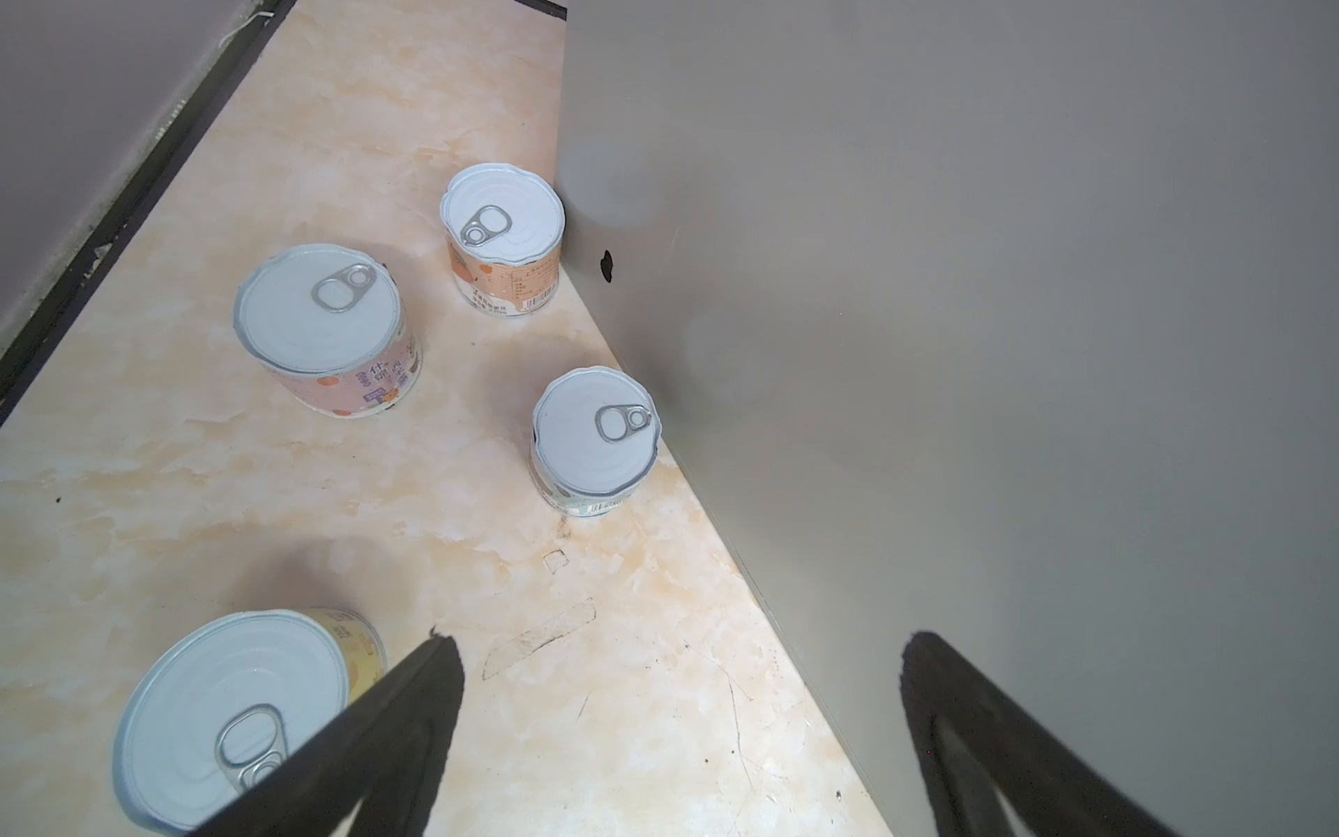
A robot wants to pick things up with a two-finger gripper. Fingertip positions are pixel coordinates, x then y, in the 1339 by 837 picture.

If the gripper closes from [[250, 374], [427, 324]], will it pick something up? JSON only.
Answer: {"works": true}

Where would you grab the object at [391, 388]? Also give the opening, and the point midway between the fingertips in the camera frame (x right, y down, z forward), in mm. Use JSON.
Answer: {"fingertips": [[255, 378], [416, 300]], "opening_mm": 90, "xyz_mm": [-196, -34, 273]}

